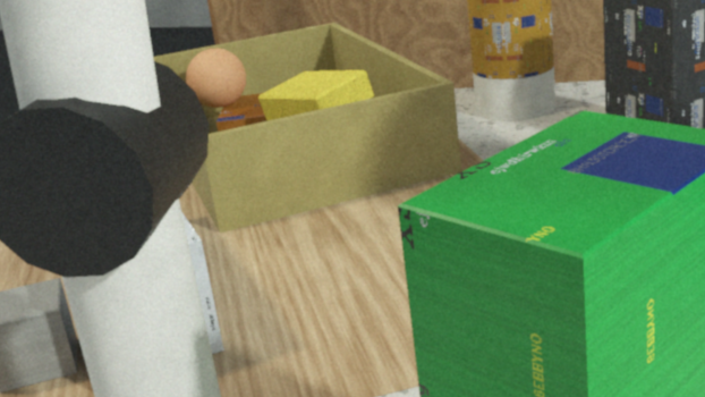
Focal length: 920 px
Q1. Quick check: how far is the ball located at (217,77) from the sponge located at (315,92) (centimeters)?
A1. approx 14 centimetres

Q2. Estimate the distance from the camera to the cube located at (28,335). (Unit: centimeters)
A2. 51 centimetres.

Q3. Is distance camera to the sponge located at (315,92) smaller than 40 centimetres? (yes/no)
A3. no

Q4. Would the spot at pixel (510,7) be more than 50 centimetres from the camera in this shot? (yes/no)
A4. yes

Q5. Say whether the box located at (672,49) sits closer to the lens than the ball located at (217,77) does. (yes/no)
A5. yes

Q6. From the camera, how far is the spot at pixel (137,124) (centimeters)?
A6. Its depth is about 31 centimetres.

